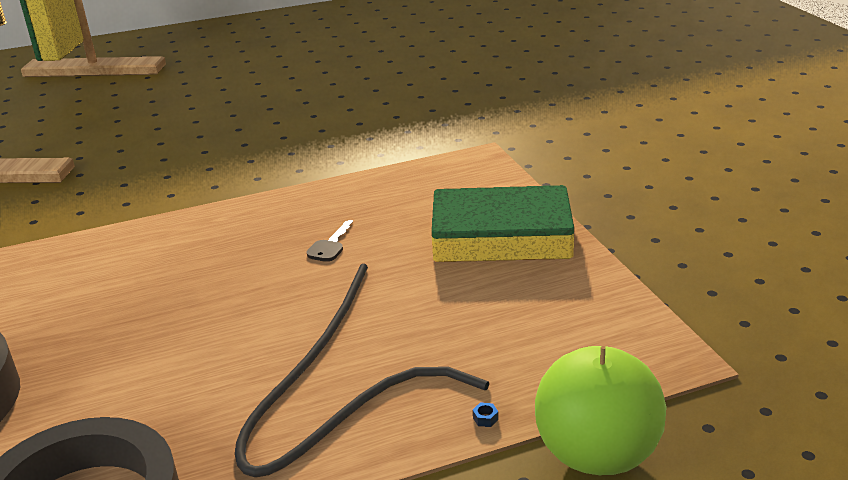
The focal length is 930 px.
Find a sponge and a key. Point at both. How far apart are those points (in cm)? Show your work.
Sponge: at (502, 224), depth ≈ 66.9 cm
Key: at (329, 246), depth ≈ 70.2 cm
Gap across the image ≈ 12.9 cm
Depth gap = 70.2 - 66.9 = 3.3 cm
Total distance = √(gap across the image² + depth gap²) = √(12.9² + 3.3²) = 13.3 cm
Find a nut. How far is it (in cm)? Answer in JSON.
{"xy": [485, 410], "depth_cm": 53.8}
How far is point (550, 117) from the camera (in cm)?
89.4
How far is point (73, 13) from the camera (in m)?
1.02
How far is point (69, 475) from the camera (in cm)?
51.6
